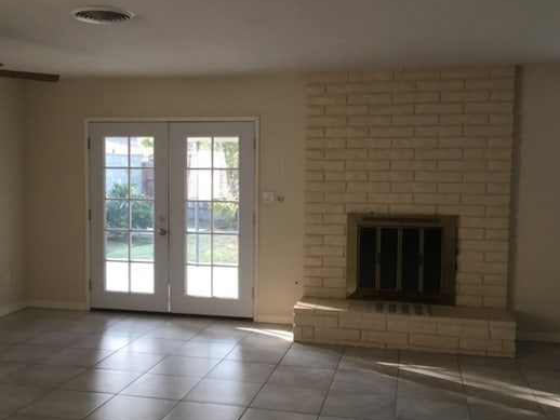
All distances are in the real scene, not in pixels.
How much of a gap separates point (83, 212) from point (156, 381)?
2.63 meters

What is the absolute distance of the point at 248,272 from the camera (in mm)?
5738

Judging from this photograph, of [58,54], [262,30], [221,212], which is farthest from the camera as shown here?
[221,212]

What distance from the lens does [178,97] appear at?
5.81m

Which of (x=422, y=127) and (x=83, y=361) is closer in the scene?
(x=83, y=361)

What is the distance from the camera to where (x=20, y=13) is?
348cm

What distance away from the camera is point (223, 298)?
5816mm

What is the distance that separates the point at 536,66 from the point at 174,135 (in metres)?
3.36

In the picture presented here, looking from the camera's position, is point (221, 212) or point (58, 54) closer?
point (58, 54)

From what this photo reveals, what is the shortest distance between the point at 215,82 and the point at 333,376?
3.04 meters

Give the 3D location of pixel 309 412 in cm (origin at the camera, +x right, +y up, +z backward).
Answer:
(18, -124, -356)

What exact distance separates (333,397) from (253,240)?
219cm

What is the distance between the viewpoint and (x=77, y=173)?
6049mm

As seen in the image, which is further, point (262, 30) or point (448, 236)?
point (448, 236)

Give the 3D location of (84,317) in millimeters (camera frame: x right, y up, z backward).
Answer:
(-1948, -1079, -5780)

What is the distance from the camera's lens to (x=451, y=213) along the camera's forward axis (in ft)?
17.3

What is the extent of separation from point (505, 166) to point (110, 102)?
12.6 feet

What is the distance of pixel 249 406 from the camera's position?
3.64 m

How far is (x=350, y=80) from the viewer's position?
5.39m

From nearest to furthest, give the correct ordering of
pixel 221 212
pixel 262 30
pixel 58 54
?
pixel 262 30 → pixel 58 54 → pixel 221 212

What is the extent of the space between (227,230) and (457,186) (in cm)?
219

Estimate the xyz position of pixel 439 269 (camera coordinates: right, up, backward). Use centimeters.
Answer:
(143, -53, -530)

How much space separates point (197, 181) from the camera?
582cm
